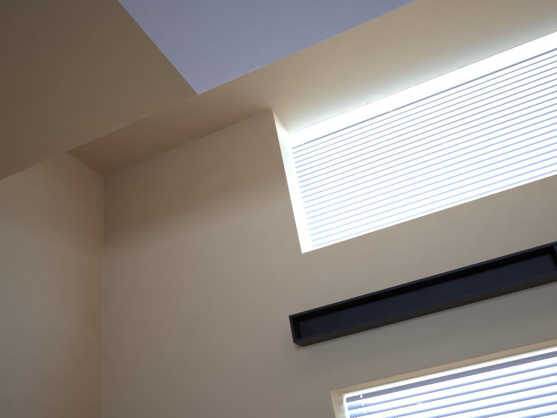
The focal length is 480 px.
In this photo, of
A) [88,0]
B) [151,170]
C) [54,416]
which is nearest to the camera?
[88,0]

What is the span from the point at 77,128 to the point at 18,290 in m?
1.61

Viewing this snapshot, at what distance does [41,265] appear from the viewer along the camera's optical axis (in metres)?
4.16

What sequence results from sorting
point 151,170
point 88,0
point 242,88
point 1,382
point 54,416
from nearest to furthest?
point 88,0, point 1,382, point 54,416, point 242,88, point 151,170

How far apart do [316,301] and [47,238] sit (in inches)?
97.3

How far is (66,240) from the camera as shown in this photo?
14.9ft

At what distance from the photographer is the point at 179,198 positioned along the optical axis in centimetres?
491

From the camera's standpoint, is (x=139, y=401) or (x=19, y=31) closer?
(x=19, y=31)

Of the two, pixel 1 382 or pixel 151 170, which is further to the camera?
pixel 151 170

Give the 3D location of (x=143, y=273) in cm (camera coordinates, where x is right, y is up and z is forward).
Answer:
(-132, -51, 471)

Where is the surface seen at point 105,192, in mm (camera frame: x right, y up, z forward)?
(-1916, 318, 5333)

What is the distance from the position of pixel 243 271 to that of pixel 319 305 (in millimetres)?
780

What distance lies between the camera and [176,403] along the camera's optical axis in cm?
406

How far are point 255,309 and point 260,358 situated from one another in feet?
1.33

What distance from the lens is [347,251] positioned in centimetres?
401

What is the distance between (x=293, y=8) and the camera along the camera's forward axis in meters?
2.53

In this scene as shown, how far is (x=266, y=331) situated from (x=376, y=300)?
3.13 feet

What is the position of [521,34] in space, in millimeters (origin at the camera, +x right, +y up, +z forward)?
(2284, 1764, 4535)

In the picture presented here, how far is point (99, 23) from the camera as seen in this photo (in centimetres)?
241

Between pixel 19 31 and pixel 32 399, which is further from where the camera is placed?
pixel 32 399

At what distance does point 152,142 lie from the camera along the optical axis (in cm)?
504

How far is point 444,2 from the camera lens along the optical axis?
4062 millimetres

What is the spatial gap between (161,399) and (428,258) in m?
2.52
